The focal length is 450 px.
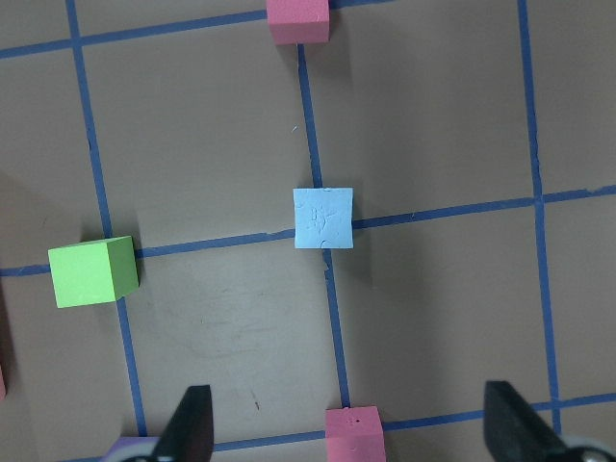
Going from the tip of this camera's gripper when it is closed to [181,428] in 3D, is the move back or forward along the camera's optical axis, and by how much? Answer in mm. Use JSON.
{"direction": "back", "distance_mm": 42}

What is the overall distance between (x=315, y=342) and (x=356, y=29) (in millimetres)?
345

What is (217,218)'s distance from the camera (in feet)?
1.62

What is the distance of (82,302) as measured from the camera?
0.44 metres

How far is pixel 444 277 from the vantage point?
49.7 cm

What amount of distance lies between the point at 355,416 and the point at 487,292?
0.20 m

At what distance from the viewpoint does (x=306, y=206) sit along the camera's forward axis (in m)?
0.43

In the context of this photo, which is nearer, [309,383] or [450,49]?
[450,49]

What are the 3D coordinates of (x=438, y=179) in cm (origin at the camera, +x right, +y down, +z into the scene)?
(14.0, -5.8, 48.8)

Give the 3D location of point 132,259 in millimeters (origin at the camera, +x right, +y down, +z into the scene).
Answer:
(-196, 29, 490)

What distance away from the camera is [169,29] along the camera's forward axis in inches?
18.73

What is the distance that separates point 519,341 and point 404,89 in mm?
308

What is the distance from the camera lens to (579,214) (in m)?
0.49

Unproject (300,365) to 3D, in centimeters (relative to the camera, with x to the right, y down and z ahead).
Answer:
(-1.1, 15.1, 50.9)

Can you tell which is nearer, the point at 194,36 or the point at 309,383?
the point at 194,36

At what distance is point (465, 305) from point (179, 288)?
32.1 cm

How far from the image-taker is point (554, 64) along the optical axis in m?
0.47

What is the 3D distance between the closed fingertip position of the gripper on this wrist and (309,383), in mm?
369

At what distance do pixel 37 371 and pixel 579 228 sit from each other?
63.3 centimetres

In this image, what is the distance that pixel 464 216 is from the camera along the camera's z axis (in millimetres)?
491

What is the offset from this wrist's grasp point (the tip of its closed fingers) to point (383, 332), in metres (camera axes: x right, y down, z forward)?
(0.070, 0.055, 0.344)

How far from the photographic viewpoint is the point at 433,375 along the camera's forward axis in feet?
1.67

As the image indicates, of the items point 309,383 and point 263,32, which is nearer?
point 263,32

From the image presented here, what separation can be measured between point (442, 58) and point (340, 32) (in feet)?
0.37

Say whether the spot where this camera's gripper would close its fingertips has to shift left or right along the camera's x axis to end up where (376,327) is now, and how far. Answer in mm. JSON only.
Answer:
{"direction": "right", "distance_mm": 62}
